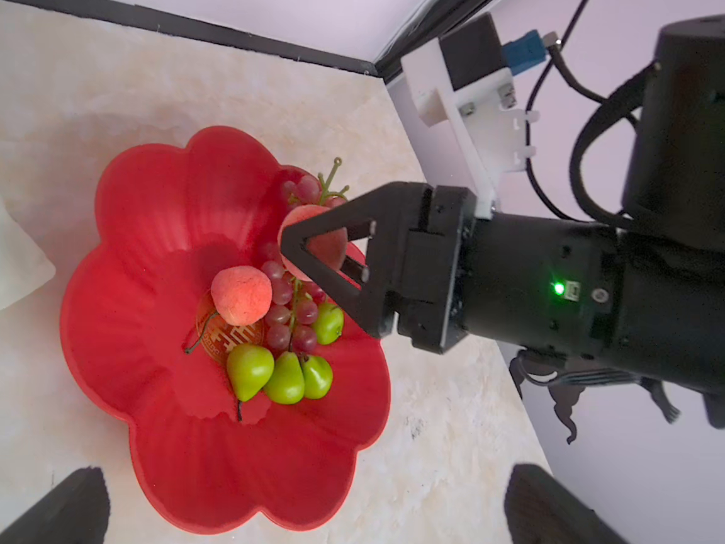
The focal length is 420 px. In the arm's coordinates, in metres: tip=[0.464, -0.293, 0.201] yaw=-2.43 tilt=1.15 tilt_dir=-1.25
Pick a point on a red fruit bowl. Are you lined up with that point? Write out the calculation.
Red fruit bowl: pixel (190, 208)
Spot straight below the gripper: (61, 514)
Offset right in the picture ≈ 0.033 m
Offset up in the picture ≈ 0.181 m
Picture right, in the arm's axes = (cos(yaw), sin(yaw)) = (cos(-2.43), sin(-2.43)) = (-0.757, -0.653)
Picture up, in the arm's axes = (-sin(yaw), cos(yaw)) = (0.653, -0.757)
Move = offset right × picture right + offset up × picture up = 0.033 × (-0.757, -0.653) + 0.181 × (0.653, -0.757) = (0.093, -0.159) m
Goal = tip + move = (0.464, -0.293) + (0.093, -0.159) = (0.557, -0.452) m
Distance to move = √(0.093² + (-0.159)²) = 0.184 m
Lined up (within 0.02 m)? 0.184 ≥ 0.02, so no
